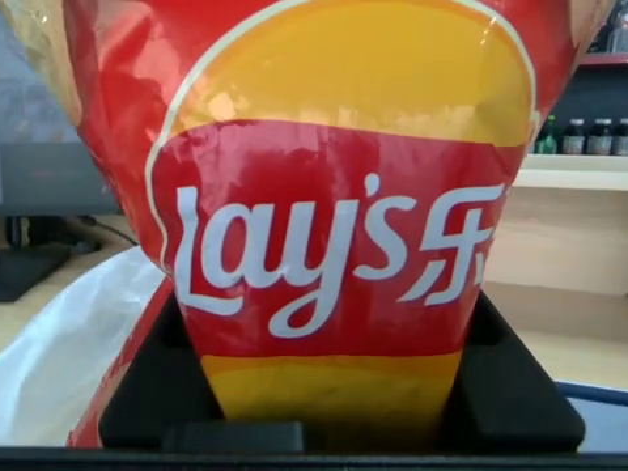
From the lens, pixel (x=560, y=310) is about fifty-six centimetres away.
Pixel (x=554, y=268) appears at a camera distance of sixty-one centimetres.
Pixel (x=60, y=363) is at a depth of twenty-eight centimetres.
